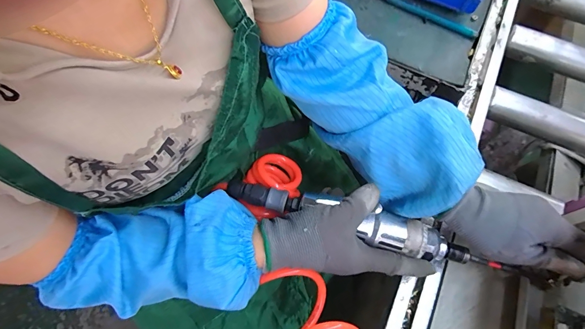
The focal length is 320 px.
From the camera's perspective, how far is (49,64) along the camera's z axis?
0.559ft

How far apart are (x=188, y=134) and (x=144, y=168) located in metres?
0.041

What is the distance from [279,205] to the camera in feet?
1.090

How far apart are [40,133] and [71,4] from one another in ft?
0.234

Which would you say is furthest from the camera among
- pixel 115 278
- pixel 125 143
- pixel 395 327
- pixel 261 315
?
pixel 261 315

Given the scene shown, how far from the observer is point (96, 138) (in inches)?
7.77

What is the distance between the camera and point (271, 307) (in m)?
0.415

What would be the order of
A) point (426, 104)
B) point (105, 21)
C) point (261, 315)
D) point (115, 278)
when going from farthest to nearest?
point (261, 315) > point (426, 104) > point (115, 278) > point (105, 21)

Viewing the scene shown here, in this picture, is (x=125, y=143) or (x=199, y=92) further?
(x=199, y=92)

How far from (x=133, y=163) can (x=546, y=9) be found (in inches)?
30.22

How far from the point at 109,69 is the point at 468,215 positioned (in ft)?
1.035

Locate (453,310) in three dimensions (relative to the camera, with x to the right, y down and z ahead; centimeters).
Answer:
(16.9, 15.3, 33.9)

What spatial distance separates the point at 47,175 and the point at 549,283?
441mm

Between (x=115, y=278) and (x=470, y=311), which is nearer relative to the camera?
(x=115, y=278)

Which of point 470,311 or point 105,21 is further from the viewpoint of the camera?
point 470,311

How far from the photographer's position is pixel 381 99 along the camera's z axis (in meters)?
0.303

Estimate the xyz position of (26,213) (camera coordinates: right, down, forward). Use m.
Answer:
(-0.175, 0.033, 0.213)

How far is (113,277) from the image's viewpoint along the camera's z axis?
10.54 inches

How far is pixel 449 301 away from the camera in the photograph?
343 mm

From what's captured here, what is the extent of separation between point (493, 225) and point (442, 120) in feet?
0.348

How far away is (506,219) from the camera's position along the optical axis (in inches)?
11.48

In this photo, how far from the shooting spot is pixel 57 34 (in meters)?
0.172

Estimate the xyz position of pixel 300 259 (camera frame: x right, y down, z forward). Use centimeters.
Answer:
(0.8, 8.7, 29.5)
